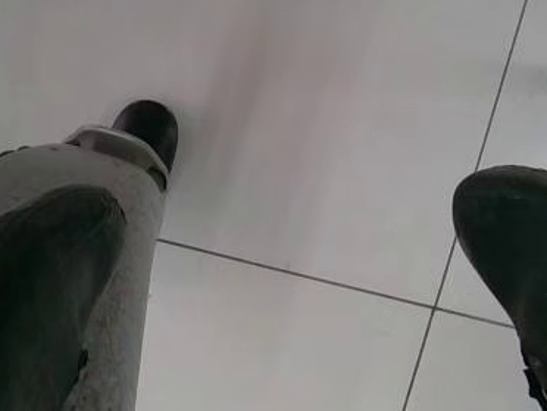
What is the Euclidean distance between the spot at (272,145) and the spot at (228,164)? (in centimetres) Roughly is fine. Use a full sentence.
The 3D distance between the spot at (272,145) and the spot at (228,164) comes to 5cm.
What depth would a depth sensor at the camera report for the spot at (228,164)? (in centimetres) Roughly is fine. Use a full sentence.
The spot at (228,164) sits 60cm from the camera.
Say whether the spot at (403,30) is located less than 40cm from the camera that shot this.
nope
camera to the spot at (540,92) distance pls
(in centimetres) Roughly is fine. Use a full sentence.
The range from the camera to the spot at (540,92) is 63cm.
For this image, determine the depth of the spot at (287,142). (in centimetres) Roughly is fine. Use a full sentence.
The spot at (287,142) is at a depth of 60cm.
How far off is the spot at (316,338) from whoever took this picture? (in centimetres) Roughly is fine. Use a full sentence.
The estimated depth of the spot at (316,338) from the camera is 67cm.
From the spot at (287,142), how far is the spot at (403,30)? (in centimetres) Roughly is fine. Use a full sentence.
Going straight from the spot at (287,142) to the spot at (403,30) covers 16cm.
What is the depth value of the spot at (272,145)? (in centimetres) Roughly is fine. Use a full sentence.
Seen from the camera, the spot at (272,145) lies at a depth of 60cm.
